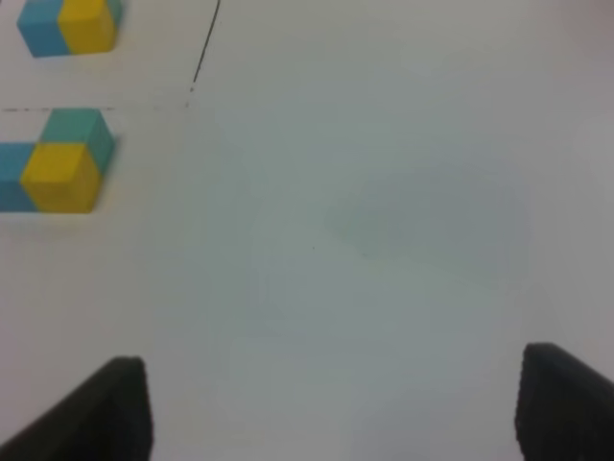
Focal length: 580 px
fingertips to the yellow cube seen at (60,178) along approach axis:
31.0 cm
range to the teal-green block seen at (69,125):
45.9 cm
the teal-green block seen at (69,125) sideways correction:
18.9 cm left
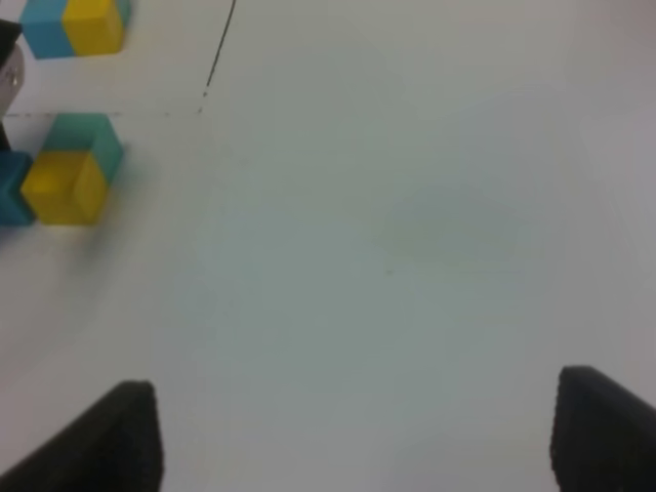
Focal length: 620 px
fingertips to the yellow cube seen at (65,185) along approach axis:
31.2 cm
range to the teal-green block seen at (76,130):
45.9 cm
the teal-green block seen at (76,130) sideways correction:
18.7 cm left
